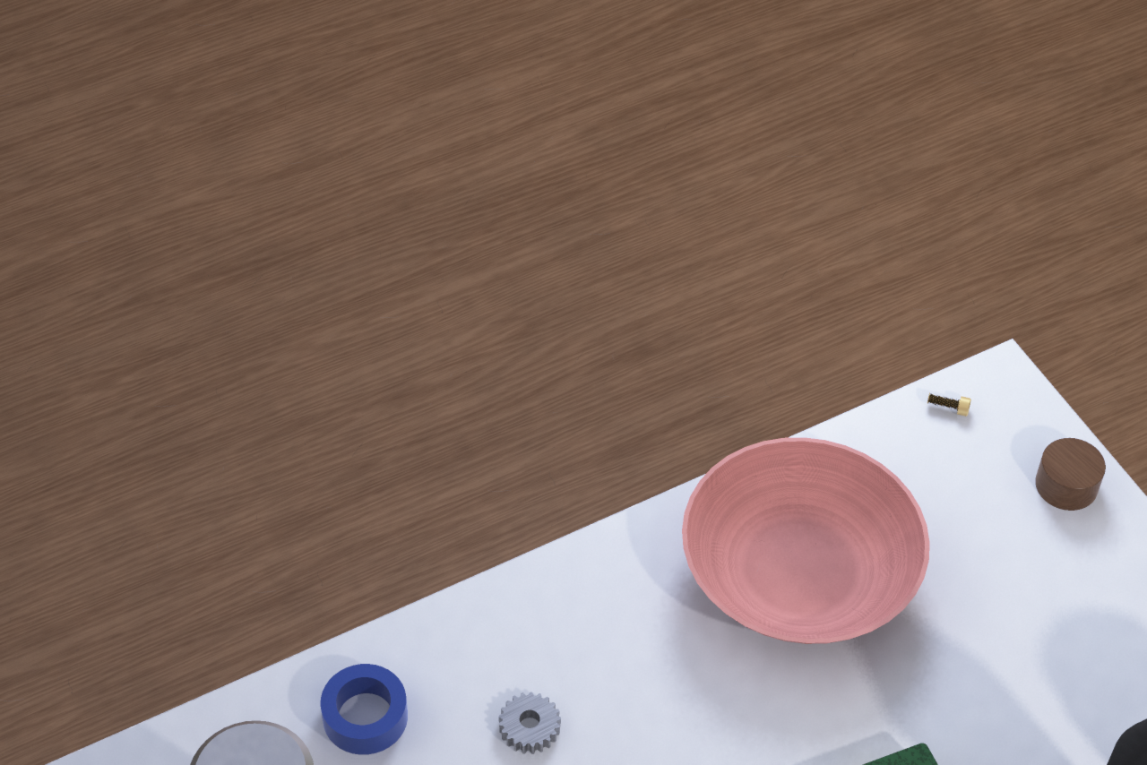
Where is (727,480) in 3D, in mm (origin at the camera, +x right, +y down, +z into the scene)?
(96, 61, 1373)

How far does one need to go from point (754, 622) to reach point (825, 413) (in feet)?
2.969

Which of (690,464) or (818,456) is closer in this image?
(818,456)

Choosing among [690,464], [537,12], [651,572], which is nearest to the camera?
[651,572]

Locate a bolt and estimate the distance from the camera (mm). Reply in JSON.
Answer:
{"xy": [952, 403], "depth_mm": 1436}

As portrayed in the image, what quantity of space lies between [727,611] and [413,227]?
1.126 meters

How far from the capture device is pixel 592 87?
2.490 meters

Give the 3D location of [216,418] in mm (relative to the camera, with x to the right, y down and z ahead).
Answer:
(-357, 36, 2193)

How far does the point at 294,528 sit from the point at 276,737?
970mm

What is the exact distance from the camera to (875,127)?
8.059 ft

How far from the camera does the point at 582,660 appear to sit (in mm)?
1322

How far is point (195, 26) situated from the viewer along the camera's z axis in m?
2.543

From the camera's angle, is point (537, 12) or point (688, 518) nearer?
point (688, 518)

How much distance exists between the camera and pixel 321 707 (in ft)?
4.196

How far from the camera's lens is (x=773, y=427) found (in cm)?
219.5

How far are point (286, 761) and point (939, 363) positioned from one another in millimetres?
1245

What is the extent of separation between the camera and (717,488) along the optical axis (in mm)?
1369

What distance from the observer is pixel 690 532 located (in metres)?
1.342
